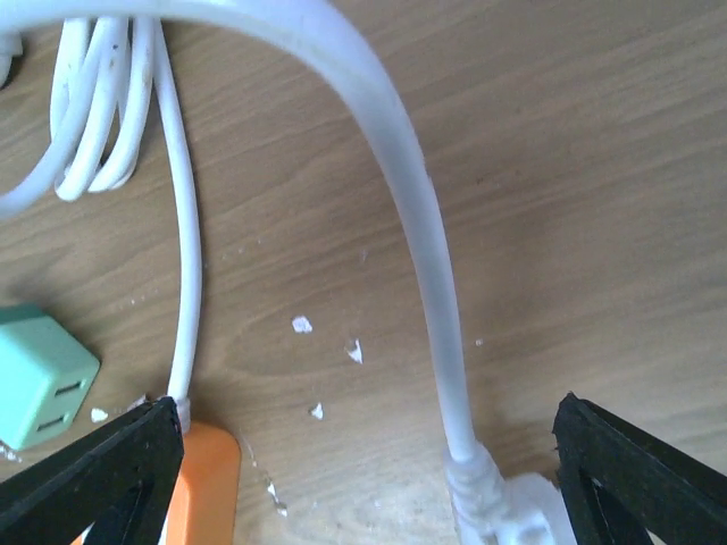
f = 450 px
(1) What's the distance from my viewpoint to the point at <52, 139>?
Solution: about 16.7 cm
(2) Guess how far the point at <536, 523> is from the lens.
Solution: about 12.7 cm
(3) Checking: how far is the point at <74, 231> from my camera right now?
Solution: about 18.9 cm
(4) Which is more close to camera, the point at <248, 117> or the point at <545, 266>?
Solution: the point at <545, 266>
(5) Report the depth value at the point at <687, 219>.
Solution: about 12.7 cm
